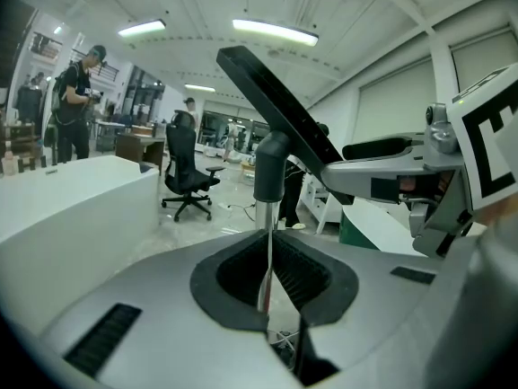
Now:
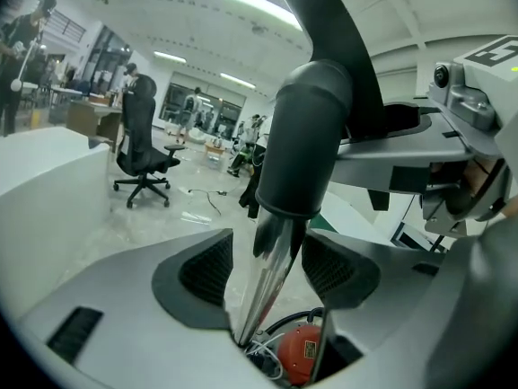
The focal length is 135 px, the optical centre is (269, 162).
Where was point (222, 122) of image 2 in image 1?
[255, 141]
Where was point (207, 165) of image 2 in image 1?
[244, 183]
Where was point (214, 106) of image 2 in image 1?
[245, 127]
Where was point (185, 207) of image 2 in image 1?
[225, 221]
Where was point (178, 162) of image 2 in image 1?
[218, 181]
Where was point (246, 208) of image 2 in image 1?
[282, 221]
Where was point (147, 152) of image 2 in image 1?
[192, 174]
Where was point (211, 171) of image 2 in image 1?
[247, 187]
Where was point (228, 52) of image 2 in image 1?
hidden
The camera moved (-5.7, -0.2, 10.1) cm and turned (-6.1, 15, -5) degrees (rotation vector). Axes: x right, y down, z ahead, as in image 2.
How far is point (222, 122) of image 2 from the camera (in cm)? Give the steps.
Match in image 1: (255, 141)
Lens distortion: small
With the camera's turn undone = (255, 141) rotated by (6.1, -15, 5) degrees = (219, 121)
Disparity in x = 219 - 222 = -3 px, too small to triangulate
Depth ≈ 455.8 cm
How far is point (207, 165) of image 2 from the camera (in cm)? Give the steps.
Match in image 1: (244, 183)
Lens distortion: small
With the camera's turn undone = (244, 183) rotated by (6.1, -15, 5) degrees = (204, 166)
Disparity in x = 204 - 207 = -3 px, too small to triangulate
Depth ≈ 286.2 cm
